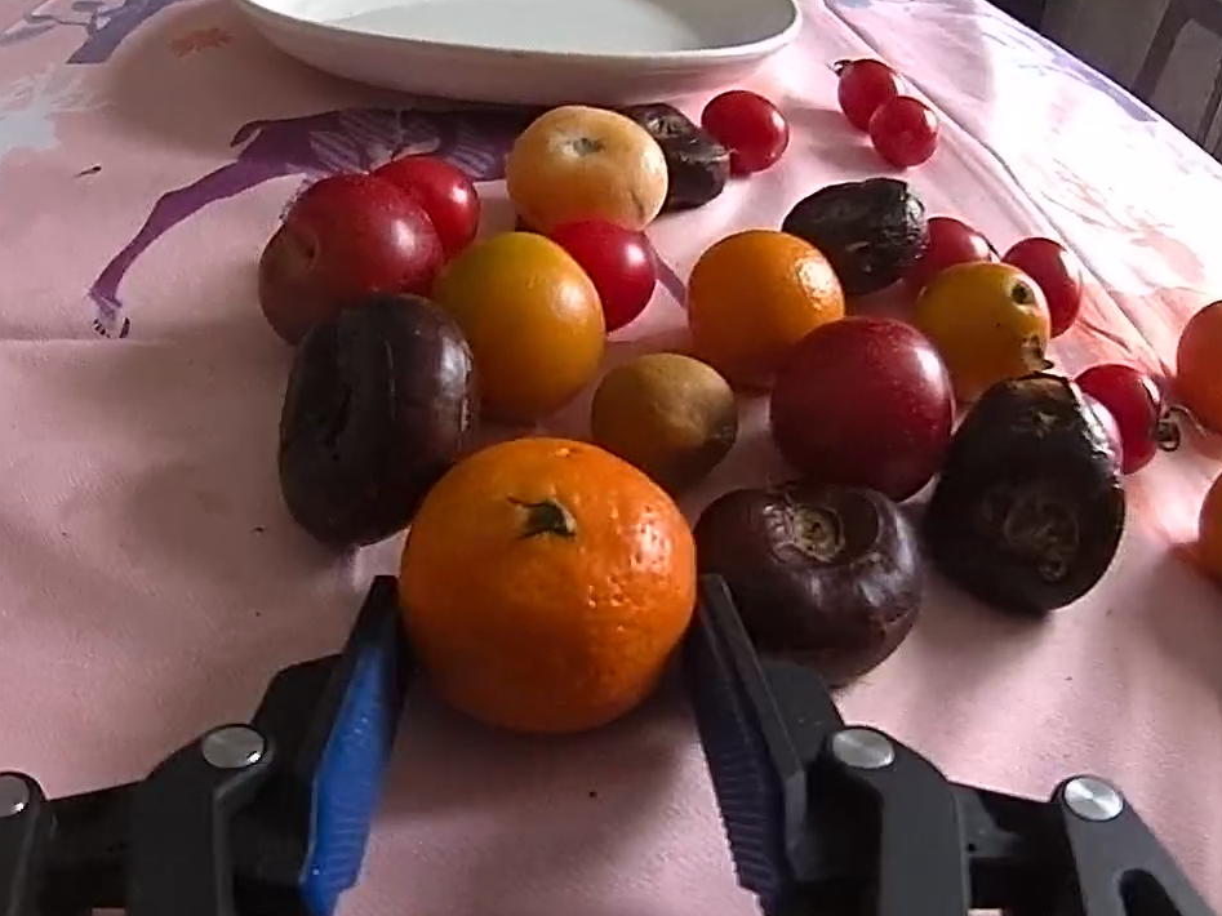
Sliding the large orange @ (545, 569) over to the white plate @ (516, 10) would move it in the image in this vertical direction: up.
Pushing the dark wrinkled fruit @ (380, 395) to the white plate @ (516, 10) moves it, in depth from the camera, farther
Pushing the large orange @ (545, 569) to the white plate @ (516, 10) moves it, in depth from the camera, farther
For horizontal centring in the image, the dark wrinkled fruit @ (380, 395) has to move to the right.
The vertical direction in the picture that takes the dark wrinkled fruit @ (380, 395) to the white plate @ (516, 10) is up.
